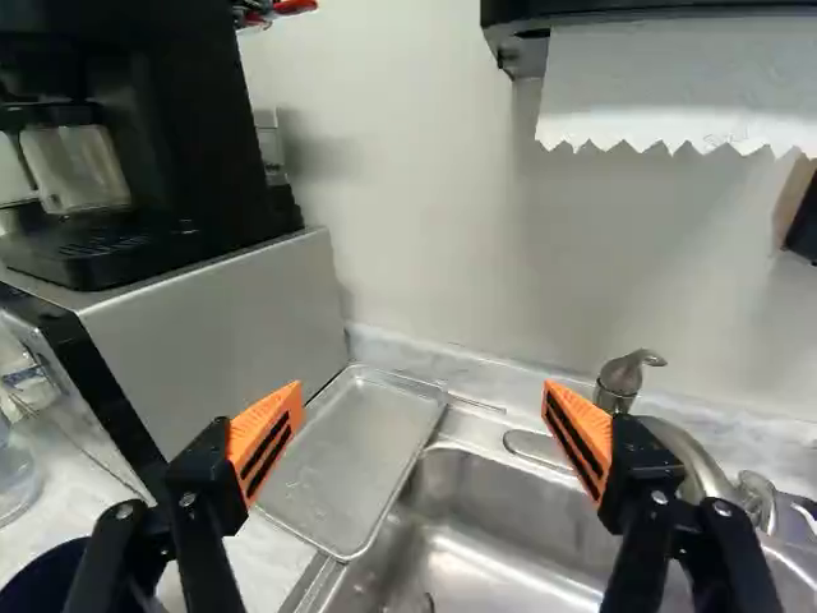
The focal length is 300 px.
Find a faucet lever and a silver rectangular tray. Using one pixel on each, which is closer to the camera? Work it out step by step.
Faucet lever: at (619, 379), depth ≈ 38.7 cm
Silver rectangular tray: at (338, 478), depth ≈ 46.0 cm
Depths: 38.7 < 46.0
Closer to the camera: faucet lever
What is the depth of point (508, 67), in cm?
30.2
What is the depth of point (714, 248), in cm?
38.4
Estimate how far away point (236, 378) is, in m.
0.414
